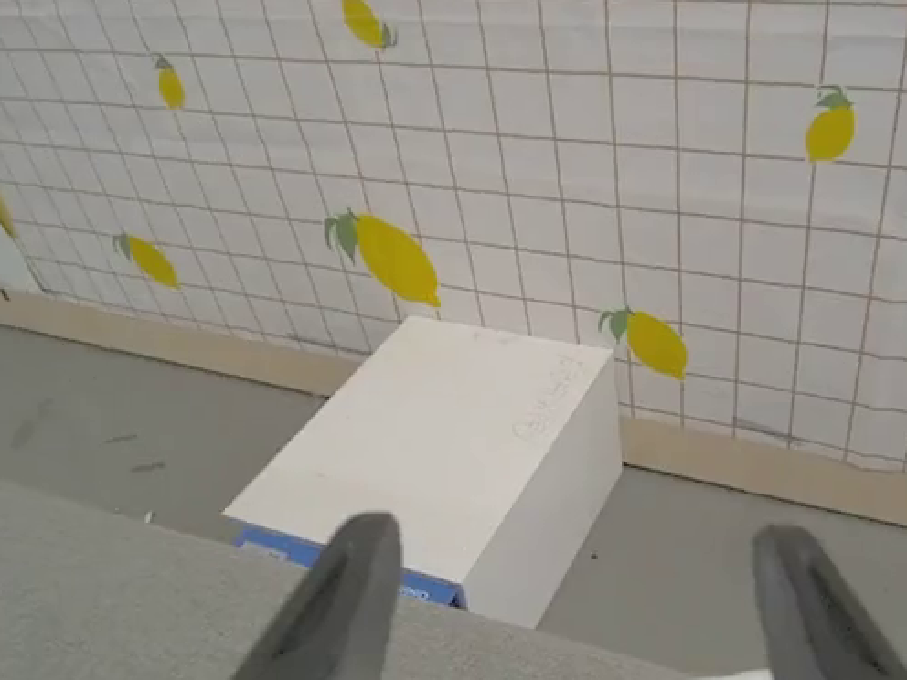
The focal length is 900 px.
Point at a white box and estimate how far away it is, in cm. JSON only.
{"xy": [461, 439], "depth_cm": 74.6}
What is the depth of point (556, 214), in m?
0.745
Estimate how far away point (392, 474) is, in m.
0.726
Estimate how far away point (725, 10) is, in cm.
58.5
